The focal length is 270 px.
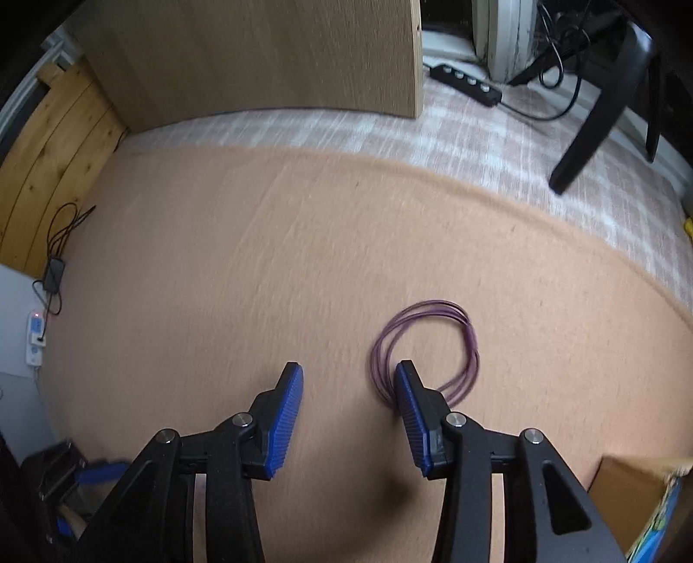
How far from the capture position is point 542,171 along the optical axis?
0.132 metres

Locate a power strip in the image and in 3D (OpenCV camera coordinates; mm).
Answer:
[468, 85], at (104, -187, 157)

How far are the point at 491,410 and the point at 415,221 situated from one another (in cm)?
10.8

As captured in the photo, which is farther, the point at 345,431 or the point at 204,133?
the point at 204,133

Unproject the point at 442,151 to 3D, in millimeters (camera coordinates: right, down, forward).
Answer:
(64, -101, 152)

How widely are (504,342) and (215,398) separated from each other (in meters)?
0.167

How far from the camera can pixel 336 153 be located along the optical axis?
167mm

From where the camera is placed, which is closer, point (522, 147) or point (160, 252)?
point (522, 147)

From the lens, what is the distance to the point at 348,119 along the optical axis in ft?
0.585

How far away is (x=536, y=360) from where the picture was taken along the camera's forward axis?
0.355 feet

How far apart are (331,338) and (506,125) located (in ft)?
0.668

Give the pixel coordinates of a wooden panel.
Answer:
(259, 56)

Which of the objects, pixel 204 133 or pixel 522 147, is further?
pixel 204 133

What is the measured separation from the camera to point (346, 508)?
0.111m

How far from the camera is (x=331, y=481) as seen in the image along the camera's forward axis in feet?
0.384

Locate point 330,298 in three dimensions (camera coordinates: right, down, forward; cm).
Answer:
(-0.9, -0.1, 14.2)

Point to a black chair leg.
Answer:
(594, 126)

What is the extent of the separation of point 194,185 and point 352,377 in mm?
216

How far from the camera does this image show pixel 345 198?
0.511 feet

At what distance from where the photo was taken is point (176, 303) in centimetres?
17.0
